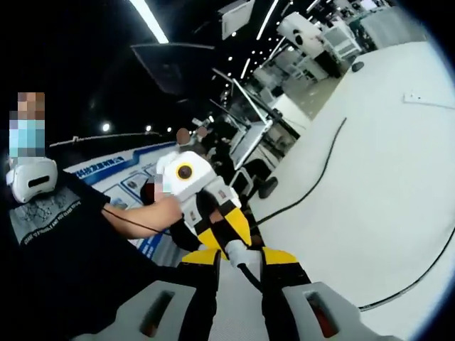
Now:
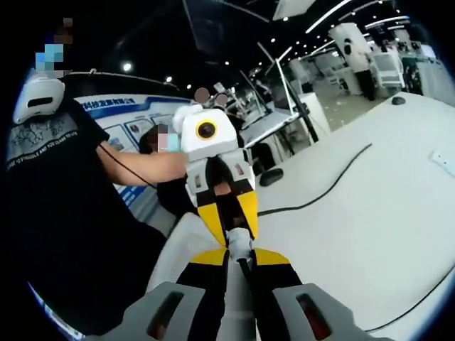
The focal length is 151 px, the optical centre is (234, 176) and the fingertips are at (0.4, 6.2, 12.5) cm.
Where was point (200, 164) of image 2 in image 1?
[191, 201]
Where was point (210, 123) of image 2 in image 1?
[186, 166]
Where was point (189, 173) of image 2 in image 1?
[185, 211]
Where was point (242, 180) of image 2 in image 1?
[226, 202]
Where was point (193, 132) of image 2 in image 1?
[174, 177]
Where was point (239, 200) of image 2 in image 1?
[227, 219]
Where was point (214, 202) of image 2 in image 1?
[209, 228]
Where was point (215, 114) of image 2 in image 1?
[188, 156]
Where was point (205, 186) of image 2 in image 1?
[199, 217]
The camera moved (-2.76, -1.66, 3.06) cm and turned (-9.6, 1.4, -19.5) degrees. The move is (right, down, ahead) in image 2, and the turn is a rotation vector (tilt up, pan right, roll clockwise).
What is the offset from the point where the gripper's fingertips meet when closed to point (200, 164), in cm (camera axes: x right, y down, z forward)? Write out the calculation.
In image 1: (191, 201)
Lens distortion: small
Without the rotation = (191, 201) rotated by (9.6, -1.4, 19.5) degrees = (186, 160)
Shift in x = 186 - 200 = -14 px
Pixels from centre = 186 - 234 = -48 px
Depth = (focal length * move right - pixels from centre * move ahead) / shift = (151 * (-2.76) - (-48) * 3.06) / (-14) = (-416.76 - (-146.88)) / (-14) = -269.88 / (-14) = 19.3 cm
Right of the camera ~ -4.5 cm
Down from the camera ~ -1.6 cm
From the fingertips = (right, down, depth) - fingertips = (-4.5, -1.6, 19.3) - (0.4, 6.2, 12.5) = (-4.9, -7.8, 6.8) cm
Between the fingers? no
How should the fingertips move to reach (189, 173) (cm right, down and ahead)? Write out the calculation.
In image 1: (185, 211)
Lens distortion: too large to triangulate
Depth ~ 19.3 cm
Right of the camera ~ -6.0 cm
Down from the camera ~ -0.4 cm
From the fingertips = (right, down, depth) - fingertips = (-6.0, -0.4, 19.3) - (0.4, 6.2, 12.5) = (-6.4, -6.6, 6.8) cm
Between the fingers? no
